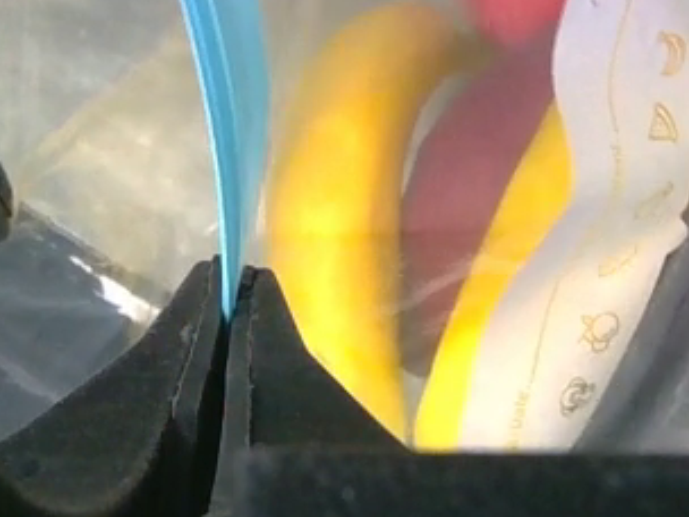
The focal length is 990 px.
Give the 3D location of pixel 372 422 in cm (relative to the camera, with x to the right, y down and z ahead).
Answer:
(0.2, 1.4, 8.7)

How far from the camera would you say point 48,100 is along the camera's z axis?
410 millimetres

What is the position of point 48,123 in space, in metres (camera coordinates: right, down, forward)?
(-0.128, -0.058, 0.413)

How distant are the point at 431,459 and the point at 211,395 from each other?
6.7cm

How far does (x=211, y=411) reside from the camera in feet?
0.316

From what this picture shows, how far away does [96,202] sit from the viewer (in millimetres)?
412

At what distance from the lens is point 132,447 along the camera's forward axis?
8.0cm

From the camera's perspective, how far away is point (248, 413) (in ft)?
0.292

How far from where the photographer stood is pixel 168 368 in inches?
3.94

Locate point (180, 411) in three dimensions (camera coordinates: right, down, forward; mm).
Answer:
(-15, 14, 90)

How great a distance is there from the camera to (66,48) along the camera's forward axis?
1.320 ft

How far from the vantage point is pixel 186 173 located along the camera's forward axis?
1.295ft

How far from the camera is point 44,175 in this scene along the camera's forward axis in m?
0.419
